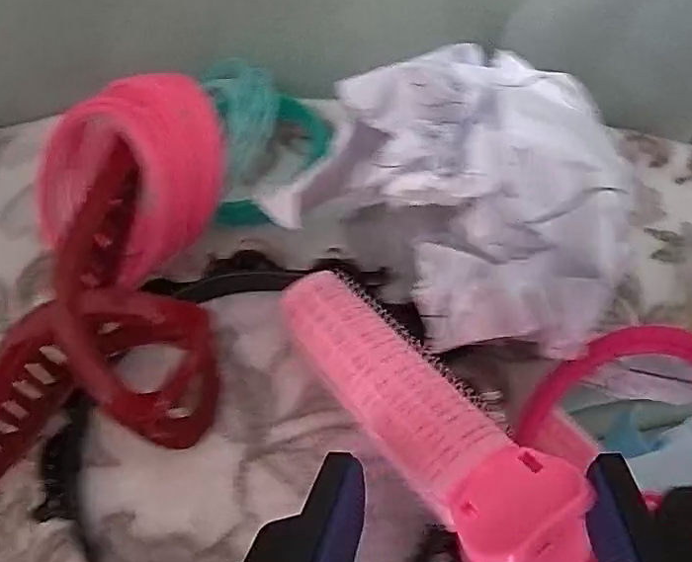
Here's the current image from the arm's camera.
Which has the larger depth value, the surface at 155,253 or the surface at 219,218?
The surface at 219,218.
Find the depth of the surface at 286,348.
Roughly 18.8cm.
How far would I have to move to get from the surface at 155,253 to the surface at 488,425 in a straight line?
Roughly 11.1cm.
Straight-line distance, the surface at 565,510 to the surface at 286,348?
Roughly 10.6cm.
